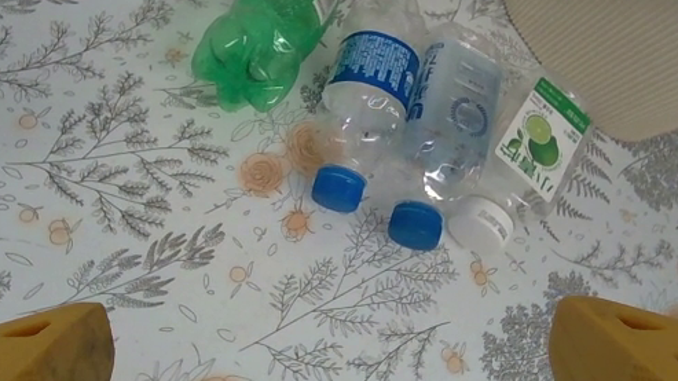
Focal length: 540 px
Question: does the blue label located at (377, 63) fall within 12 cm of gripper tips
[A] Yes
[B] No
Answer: [B]

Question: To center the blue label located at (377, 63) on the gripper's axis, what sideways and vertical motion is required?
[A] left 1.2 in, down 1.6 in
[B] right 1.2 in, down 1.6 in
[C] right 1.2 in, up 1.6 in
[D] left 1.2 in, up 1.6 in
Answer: [B]

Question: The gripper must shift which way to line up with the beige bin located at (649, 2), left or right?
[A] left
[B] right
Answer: [B]

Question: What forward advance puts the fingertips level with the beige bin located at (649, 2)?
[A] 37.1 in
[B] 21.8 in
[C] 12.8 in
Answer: [C]

